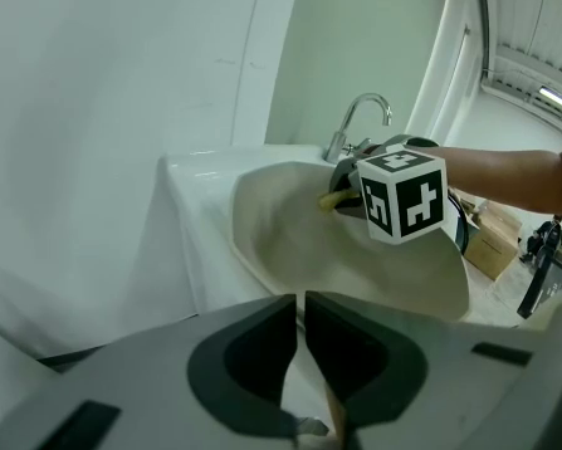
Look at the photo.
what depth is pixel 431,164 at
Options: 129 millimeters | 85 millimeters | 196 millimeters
129 millimeters
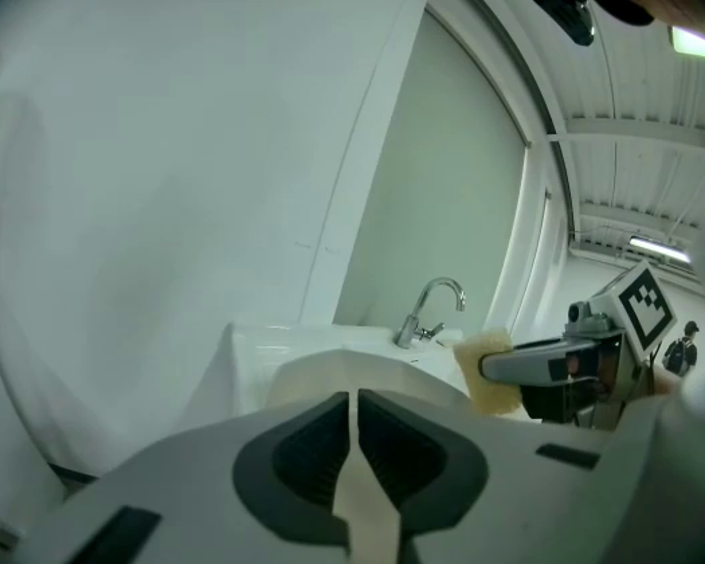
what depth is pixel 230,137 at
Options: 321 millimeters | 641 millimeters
321 millimeters
